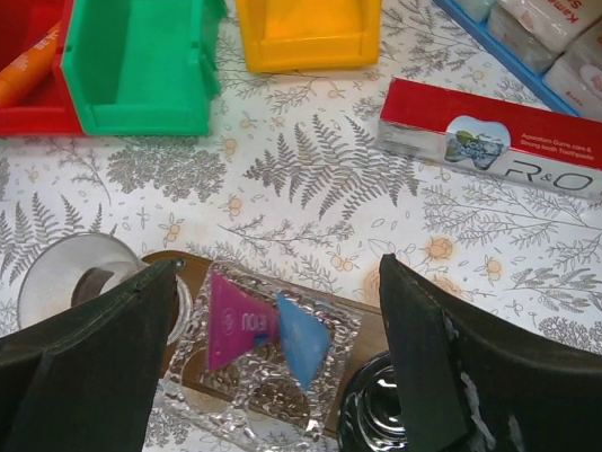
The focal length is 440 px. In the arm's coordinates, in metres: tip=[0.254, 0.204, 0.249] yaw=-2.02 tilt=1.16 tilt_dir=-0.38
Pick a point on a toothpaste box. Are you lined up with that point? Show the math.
Toothpaste box: pixel (465, 131)
Going straight down, the gripper lands at: (310, 302)
Gap right in the image ≈ 0.119 m
Gap up in the image ≈ 0.136 m
Image right, in the arm's axes = (cos(yaw), sin(yaw)) = (cos(-2.02), sin(-2.02)) = (-0.434, -0.901)
Image up, in the arm's axes = (-sin(yaw), cos(yaw)) = (0.901, -0.434)
Move = gap right × image right + gap up × image up = 0.119 × (-0.434, -0.901) + 0.136 × (0.901, -0.434) = (0.071, -0.166) m
Target = tip + move = (0.254, 0.204) + (0.071, -0.166) = (0.325, 0.038) m
Distance to move = √(0.071² + (-0.166)²) = 0.181 m
Lined up (within 0.02 m)? 0.181 ≥ 0.02, so no
